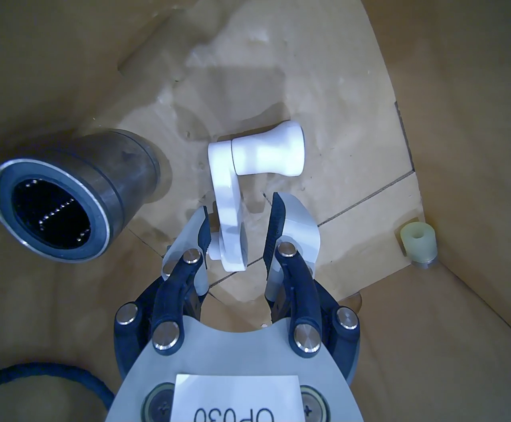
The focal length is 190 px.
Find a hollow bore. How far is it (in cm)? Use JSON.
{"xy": [76, 191], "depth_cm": 7.6}
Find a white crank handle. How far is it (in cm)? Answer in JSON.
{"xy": [264, 154], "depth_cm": 11.1}
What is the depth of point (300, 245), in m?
0.09
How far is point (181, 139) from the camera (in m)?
0.13
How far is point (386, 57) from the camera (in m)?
0.11
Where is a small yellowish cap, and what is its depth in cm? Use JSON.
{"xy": [418, 239], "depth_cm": 16.0}
